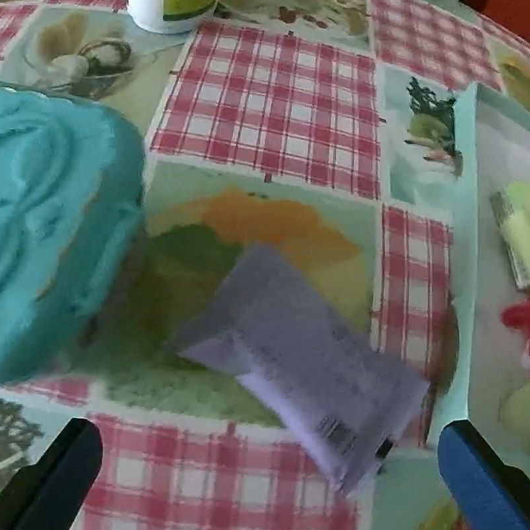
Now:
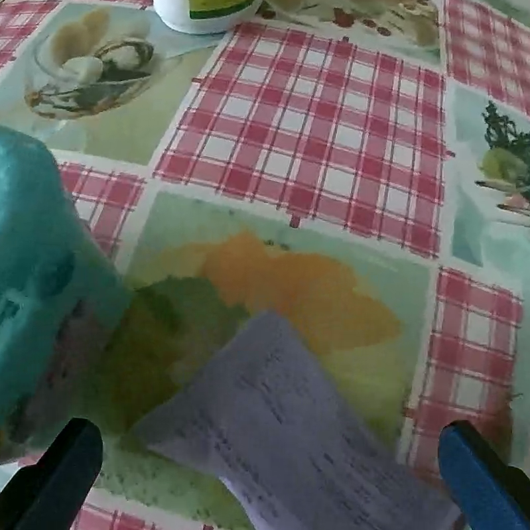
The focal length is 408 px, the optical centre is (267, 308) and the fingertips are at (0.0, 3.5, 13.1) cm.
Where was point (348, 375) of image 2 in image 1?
[324, 288]
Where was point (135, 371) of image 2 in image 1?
[160, 301]
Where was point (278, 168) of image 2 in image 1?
[249, 139]
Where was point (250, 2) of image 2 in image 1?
[212, 5]
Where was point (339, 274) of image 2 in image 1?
[306, 215]
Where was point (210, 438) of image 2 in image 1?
[233, 333]
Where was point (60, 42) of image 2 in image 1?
[45, 42]
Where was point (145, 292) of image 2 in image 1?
[158, 240]
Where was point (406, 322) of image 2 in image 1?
[362, 247]
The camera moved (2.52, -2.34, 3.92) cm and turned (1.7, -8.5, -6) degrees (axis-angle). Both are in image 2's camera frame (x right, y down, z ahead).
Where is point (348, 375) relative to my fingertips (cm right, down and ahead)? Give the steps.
Match in image 1: (324, 288)
Lens distortion: small
With the camera's turn undone = (324, 288) rotated by (-1.7, 8.5, 6) degrees = (389, 309)
Shift in y = 309 − 375 = -66 px
Pixels from centre = 309 − 308 = 1 px
Depth = (focal length × move down − pixels from centre × move ahead) / shift = (408 × (-2.34) − 1 × 3.92) / (-66) = (-954.72 − 3.92) / (-66) = -958.64 / (-66) = 14.5 cm
Right of the camera = (x − centre x) × depth / focal length = (348 − 267) × 14.5 / 408 = 2.9 cm
Down from the camera = (y − centre y) × depth / focal length = (375 − 308) × 14.5 / 408 = 2.4 cm
Offset = (right, down, depth) − fingertips = (2.9, 2.4, 14.5) − (0.0, 3.5, 13.1) = (2.9, -1.1, 1.4) cm
Between the fingers? no
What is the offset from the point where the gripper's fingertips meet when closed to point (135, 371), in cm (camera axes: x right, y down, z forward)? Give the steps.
Match in image 1: (160, 301)
Lens distortion: small
With the camera's turn undone = (160, 301) rotated by (-1.7, 8.5, 6) degrees = (223, 305)
Shift in x = 223 − 135 = 88 px
Pixels from centre = 223 − 267 = -44 px
Depth = (focal length × move right − pixels from centre × move ahead) / shift = (408 × 2.52 − (-44) × 3.92) / 88 = (1028.16 − (-172.48)) / 88 = 1200.64 / 88 = 13.6 cm
Right of the camera ≈ -4.6 cm
Down from the camera ≈ 2.2 cm
Offset = (right, down, depth) − fingertips = (-4.6, 2.2, 13.6) − (0.0, 3.5, 13.1) = (-4.6, -1.3, 0.5) cm
Between the fingers? maybe
